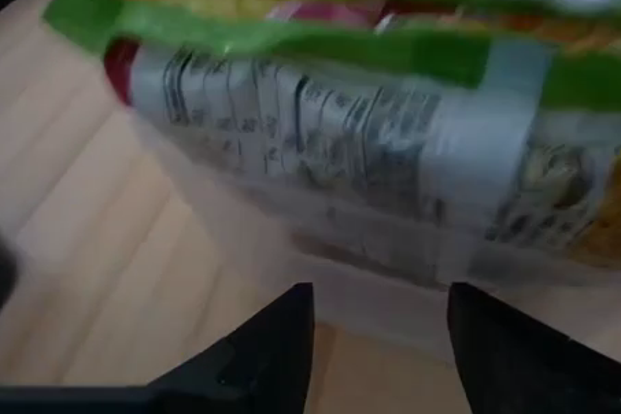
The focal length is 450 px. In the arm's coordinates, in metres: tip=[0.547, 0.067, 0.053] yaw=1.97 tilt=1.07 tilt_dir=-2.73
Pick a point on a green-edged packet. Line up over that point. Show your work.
Green-edged packet: pixel (359, 130)
Spot straight below the gripper: (389, 308)
Offset right in the picture ≈ -0.006 m
Offset up in the picture ≈ 0.003 m
Picture right, in the arm's axes = (cos(yaw), sin(yaw)) = (cos(1.97), sin(1.97)) = (-0.389, 0.921)
Picture up, in the arm's axes = (-sin(yaw), cos(yaw)) = (-0.921, -0.389)
Move = offset right × picture right + offset up × picture up = -0.006 × (-0.389, 0.921) + 0.003 × (-0.921, -0.389) = (0.000, -0.007) m
Target = tip + move = (0.547, 0.067) + (0.000, -0.007) = (0.547, 0.060) m
Length of the move = √(0.000² + (-0.007)²) = 0.007 m
Lined up before the move (within 0.02 m)? 0.007 < 0.02, so yes
